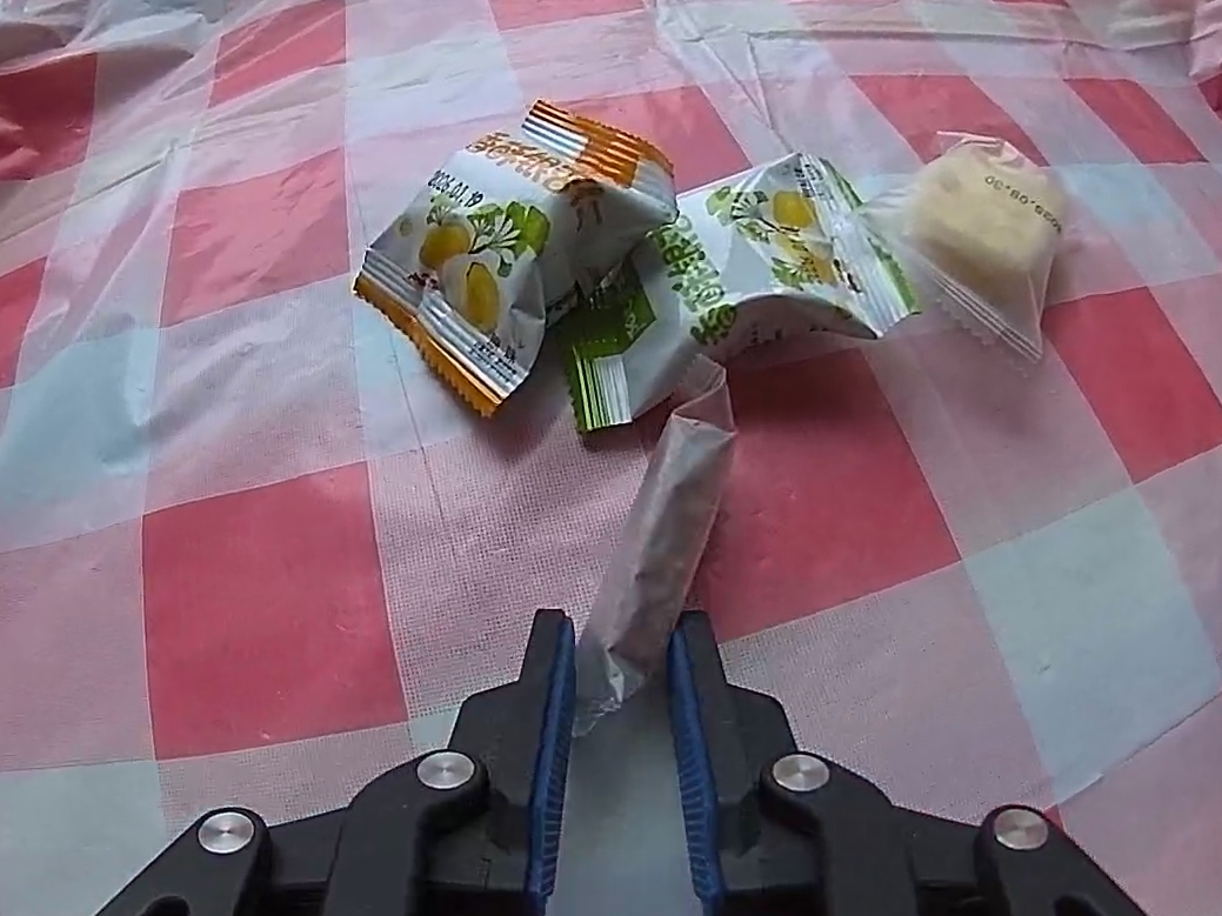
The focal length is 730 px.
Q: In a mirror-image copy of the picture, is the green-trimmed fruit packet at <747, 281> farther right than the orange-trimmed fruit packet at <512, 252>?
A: no
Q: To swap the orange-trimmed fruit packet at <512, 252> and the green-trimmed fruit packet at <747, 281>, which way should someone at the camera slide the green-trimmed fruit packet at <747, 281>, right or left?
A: left
